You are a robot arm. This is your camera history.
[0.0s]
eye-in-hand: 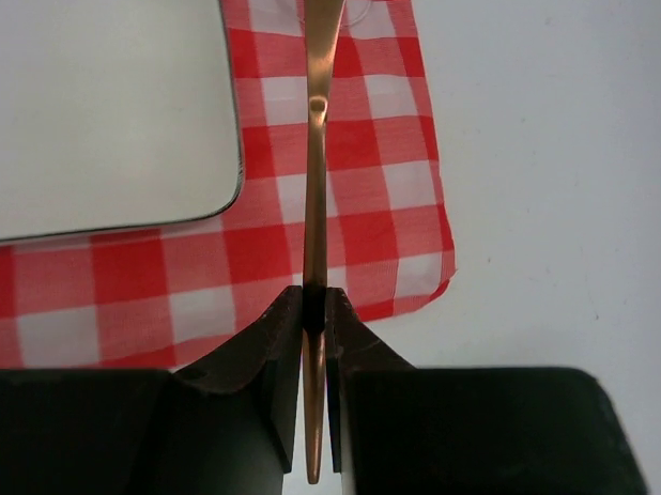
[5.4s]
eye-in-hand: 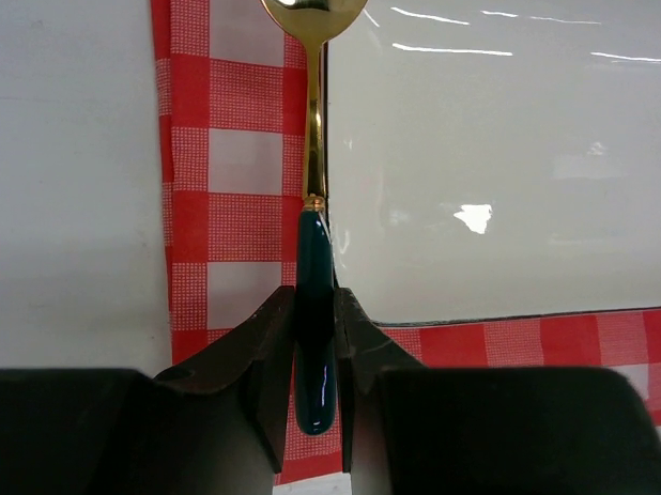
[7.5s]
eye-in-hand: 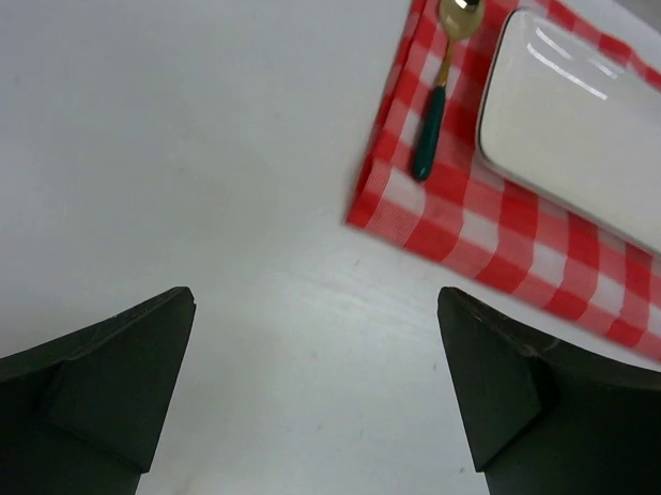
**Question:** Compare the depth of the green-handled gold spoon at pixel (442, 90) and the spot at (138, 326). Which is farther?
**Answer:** The green-handled gold spoon at pixel (442, 90)

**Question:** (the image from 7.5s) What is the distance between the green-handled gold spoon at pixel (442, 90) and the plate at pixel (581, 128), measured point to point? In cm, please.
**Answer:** 13.3 cm

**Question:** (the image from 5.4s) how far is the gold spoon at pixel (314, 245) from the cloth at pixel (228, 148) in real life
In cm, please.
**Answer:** 7.0 cm

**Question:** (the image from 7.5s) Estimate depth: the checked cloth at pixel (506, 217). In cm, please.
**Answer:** 31.8 cm

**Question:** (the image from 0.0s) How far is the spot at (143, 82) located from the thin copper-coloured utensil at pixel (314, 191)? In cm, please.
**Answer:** 12.3 cm

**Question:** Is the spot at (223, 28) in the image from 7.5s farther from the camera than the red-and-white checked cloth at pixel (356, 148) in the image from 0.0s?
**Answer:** Yep

